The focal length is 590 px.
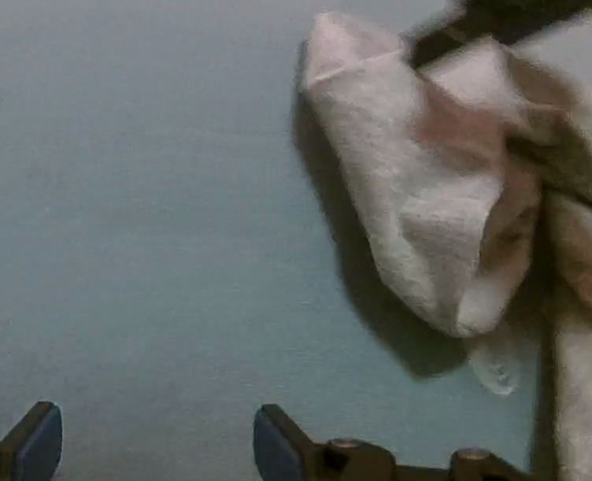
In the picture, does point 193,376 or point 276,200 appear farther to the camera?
point 276,200

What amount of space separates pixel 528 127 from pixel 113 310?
21.5 centimetres

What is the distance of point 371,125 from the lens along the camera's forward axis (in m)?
0.271

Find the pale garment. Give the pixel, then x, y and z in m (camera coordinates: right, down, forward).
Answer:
[479,188], at (0.081, -0.023, 0.246)

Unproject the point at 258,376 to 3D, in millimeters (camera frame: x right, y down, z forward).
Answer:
(-13, 51, 215)

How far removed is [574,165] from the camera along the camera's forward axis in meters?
0.278

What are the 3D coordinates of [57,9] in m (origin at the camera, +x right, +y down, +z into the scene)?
(-0.131, -0.137, 0.299)

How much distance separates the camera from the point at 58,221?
22.0 centimetres

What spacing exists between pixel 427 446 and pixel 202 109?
190 mm

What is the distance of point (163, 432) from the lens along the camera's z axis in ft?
0.618

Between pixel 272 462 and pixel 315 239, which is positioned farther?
pixel 315 239

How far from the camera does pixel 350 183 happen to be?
10.73 inches

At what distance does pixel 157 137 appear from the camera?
265 millimetres

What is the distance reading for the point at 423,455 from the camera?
0.727 feet

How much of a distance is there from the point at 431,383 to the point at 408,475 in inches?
5.87

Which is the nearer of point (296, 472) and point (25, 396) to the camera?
point (296, 472)

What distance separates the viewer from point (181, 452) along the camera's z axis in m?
0.187
